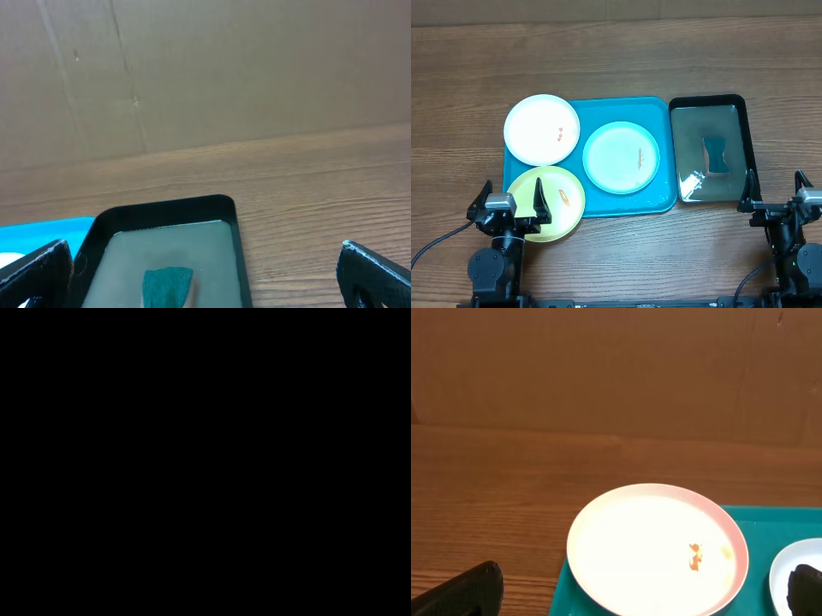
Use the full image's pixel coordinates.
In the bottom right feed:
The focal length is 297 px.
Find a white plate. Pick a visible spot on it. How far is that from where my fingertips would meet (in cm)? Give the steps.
Where the fingertips would meet: pixel (643, 577), depth ≈ 9.5 cm
White plate: pixel (645, 549), depth ≈ 32.6 cm
Ahead = object depth - fingertip depth = 32.6 - 9.5 = 23.1 cm
Right of the fingertips ≈ 0.0 cm
Down from the fingertips ≈ 5.1 cm
Straight-line distance = sqrt(ahead^2 + right^2 + down^2) = sqrt(23.1^2 + 0.0^2 + 5.1^2) = 23.7 cm
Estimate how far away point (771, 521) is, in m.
0.392
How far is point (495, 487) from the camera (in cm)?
42.8
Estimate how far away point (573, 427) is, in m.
0.616
